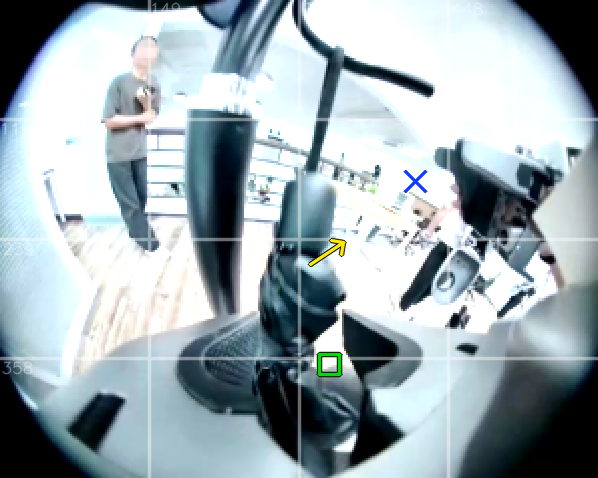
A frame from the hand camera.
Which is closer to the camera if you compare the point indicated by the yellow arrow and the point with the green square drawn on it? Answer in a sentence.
Of the point indicated by the yellow arrow and the point with the green square drawn on it, the shallower in depth is the point with the green square drawn on it.
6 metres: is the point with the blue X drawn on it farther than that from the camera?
no
